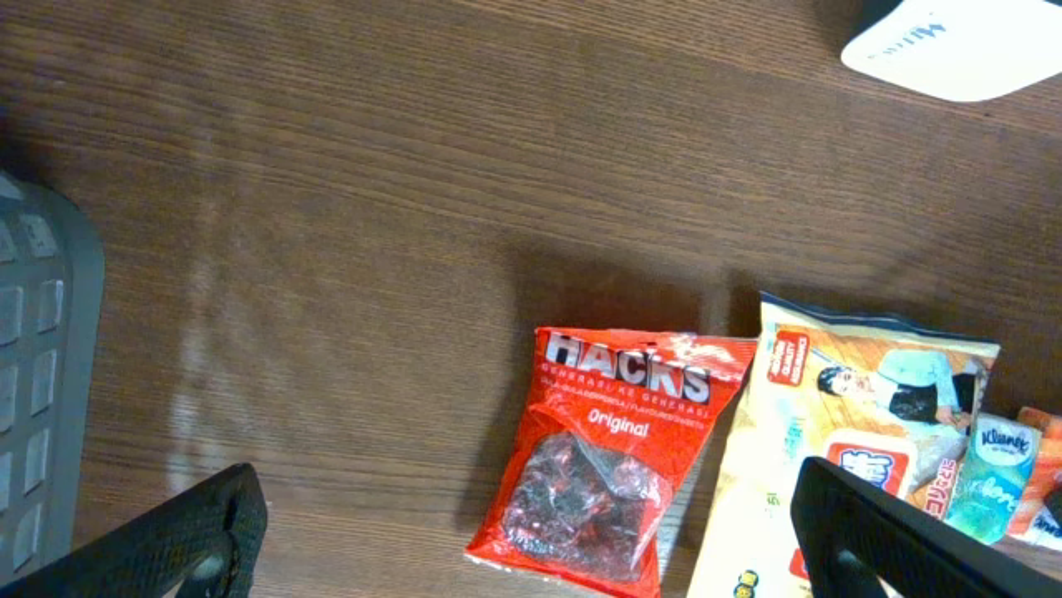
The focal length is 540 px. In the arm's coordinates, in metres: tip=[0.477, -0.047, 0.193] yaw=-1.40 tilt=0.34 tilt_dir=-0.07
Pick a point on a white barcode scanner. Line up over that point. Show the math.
White barcode scanner: at (964, 50)
Spot straight below the gripper: (500, 314)
Error right in the picture ≈ 0.213 m
Error up in the picture ≈ 0.133 m
Picture right, in the arm's axes = (cos(yaw), sin(yaw)) = (cos(-1.40), sin(-1.40)) = (0.170, -0.985)
Picture up, in the arm's axes = (-sin(yaw), cos(yaw)) = (0.985, 0.170)
Move = error right × picture right + error up × picture up = 0.213 × (0.170, -0.985) + 0.133 × (0.985, 0.170) = (0.167, -0.187) m
New position = tip + move = (0.477, -0.047) + (0.167, -0.187) = (0.644, -0.234) m
Distance to move = √(0.167² + (-0.187)²) = 0.251 m
Lined up already (within 0.02 m)? 0.251 ≥ 0.02, so no
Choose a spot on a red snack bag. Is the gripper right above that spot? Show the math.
Red snack bag: at (633, 389)
Spot straight below the gripper: (500, 314)
Error right in the picture ≈ 0.067 m
Error up in the picture ≈ -0.034 m
Picture right, in the arm's axes = (cos(yaw), sin(yaw)) = (cos(-1.40), sin(-1.40)) = (0.170, -0.985)
Picture up, in the arm's axes = (-sin(yaw), cos(yaw)) = (0.985, 0.170)
Move = error right × picture right + error up × picture up = 0.067 × (0.170, -0.985) + (-0.034) × (0.985, 0.170) = (-0.022, -0.072) m
New position = tip + move = (0.477, -0.047) + (-0.022, -0.072) = (0.455, -0.119) m
Distance to move = √((-0.022)² + (-0.072)²) = 0.075 m
Lined up (within 0.02 m)? 0.075 ≥ 0.02, so no
